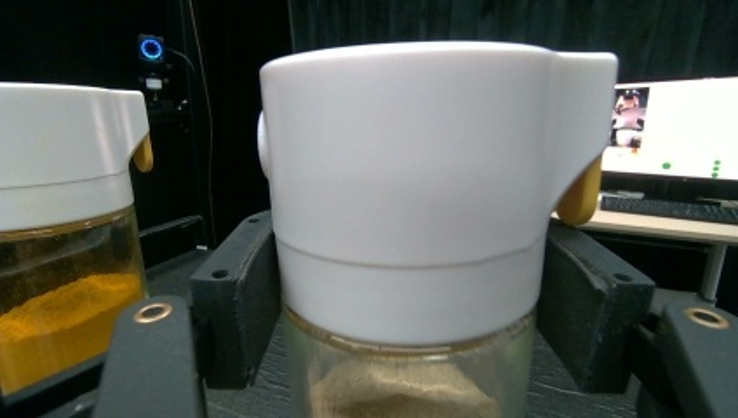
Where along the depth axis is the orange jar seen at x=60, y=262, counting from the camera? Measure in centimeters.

roughly 13.1 cm

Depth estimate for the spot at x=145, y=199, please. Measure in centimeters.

roughly 111.7 cm

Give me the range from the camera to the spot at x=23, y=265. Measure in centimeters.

roughly 12.5 cm

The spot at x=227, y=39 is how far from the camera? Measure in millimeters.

roughly 1153 mm

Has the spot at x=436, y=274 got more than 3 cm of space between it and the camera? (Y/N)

Y

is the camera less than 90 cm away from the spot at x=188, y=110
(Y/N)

N

